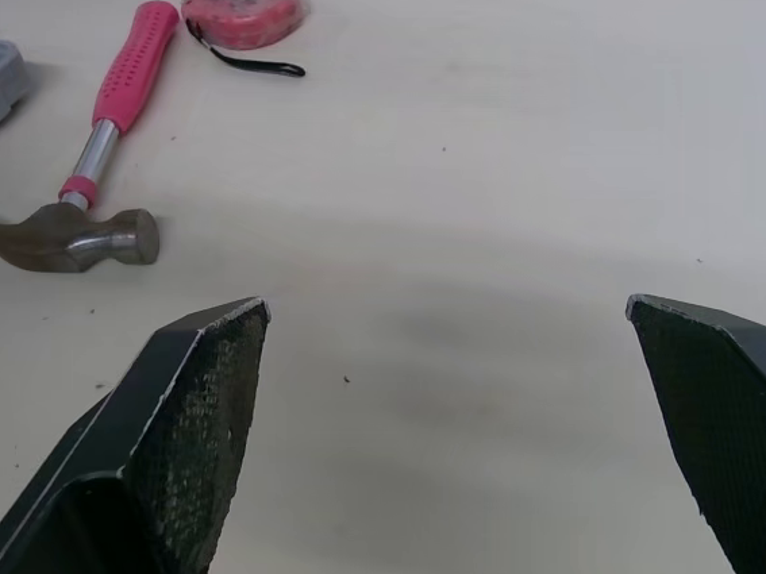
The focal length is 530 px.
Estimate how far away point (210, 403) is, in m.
0.07
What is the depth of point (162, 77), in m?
0.27
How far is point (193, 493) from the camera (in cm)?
6.6
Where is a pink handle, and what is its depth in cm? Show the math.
Pixel: (129, 83)
Endpoints: (117, 57), (155, 74)
Size in pixels = sqrt((155 - 117)**2 + (74 - 57)**2) = 42 px
Physical size ~ 1.9 cm
Distance from the camera = focal length * physical size / size in pixels = 530 * 1.9 / 42 = 24.0 cm
